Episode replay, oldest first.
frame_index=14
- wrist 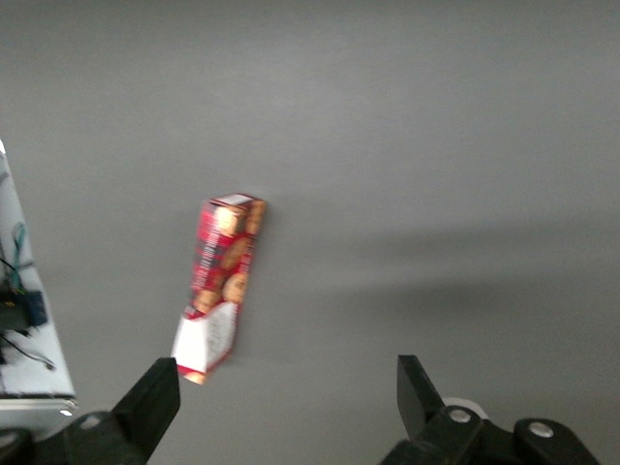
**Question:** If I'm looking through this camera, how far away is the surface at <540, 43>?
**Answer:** 40.8 cm

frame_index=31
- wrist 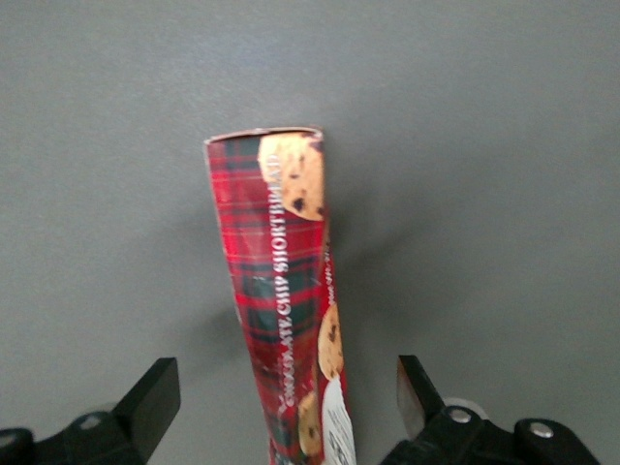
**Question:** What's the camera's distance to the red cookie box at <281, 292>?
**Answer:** 14.8 cm

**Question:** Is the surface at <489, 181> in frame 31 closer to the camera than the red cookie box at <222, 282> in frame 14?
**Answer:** yes

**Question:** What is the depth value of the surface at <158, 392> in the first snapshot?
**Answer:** 12.9 cm

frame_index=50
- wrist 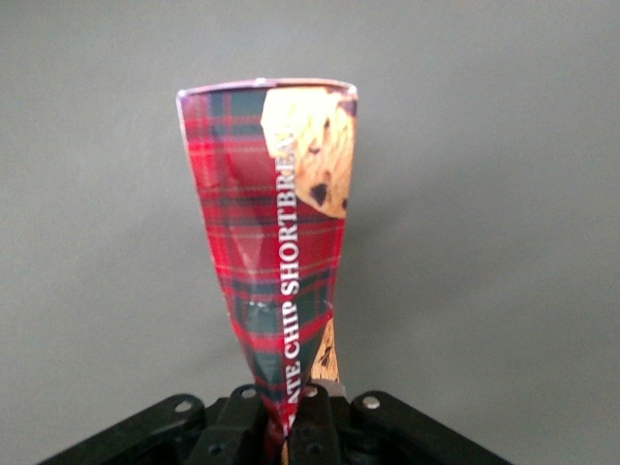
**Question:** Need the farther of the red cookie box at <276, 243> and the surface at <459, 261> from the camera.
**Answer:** the surface at <459, 261>

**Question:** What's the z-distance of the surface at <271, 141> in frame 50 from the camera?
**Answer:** 9.7 cm

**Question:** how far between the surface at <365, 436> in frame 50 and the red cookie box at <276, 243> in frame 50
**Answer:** 5.9 cm

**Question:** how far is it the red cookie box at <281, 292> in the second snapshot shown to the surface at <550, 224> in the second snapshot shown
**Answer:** 18.7 cm

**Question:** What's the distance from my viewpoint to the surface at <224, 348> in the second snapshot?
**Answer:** 24.2 cm

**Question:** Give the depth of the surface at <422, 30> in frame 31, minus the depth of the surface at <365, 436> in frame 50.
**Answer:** 9.9 cm

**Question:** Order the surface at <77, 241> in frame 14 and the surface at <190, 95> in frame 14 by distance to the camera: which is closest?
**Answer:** the surface at <190, 95> in frame 14

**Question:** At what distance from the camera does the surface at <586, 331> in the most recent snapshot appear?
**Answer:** 31.4 cm

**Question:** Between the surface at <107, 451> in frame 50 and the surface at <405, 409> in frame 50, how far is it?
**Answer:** 7.7 cm

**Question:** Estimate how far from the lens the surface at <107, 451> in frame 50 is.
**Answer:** 9.0 cm

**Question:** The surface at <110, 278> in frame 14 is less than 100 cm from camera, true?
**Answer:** yes

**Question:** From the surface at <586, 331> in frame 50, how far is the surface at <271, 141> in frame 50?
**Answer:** 34.0 cm

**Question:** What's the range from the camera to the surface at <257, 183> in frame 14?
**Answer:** 49.3 cm

